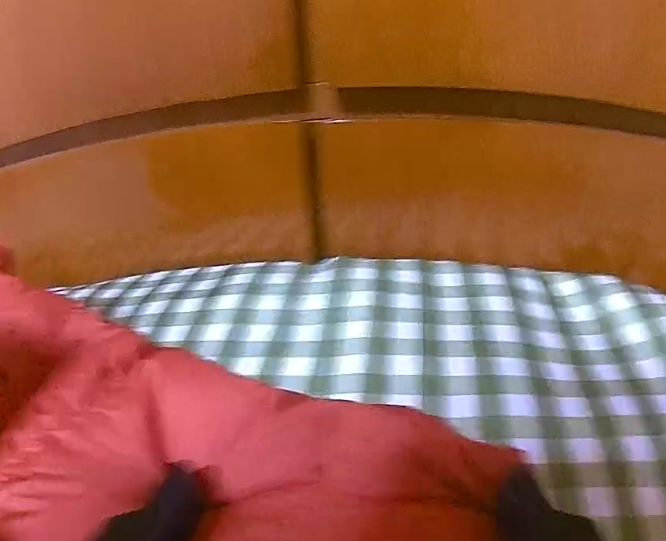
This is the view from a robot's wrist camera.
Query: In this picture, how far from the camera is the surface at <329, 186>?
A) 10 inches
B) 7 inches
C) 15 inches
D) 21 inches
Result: C
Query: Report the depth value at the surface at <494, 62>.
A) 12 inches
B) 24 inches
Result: A
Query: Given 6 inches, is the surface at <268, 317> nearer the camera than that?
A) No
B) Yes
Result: A
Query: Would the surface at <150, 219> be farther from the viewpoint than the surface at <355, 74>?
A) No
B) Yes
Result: B
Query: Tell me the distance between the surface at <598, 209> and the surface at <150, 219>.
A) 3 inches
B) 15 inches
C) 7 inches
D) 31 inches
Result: B
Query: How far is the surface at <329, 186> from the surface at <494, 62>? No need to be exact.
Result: 6 inches.
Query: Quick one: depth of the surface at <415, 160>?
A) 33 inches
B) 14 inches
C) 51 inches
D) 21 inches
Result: B
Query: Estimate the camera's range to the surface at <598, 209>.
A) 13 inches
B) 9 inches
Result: A
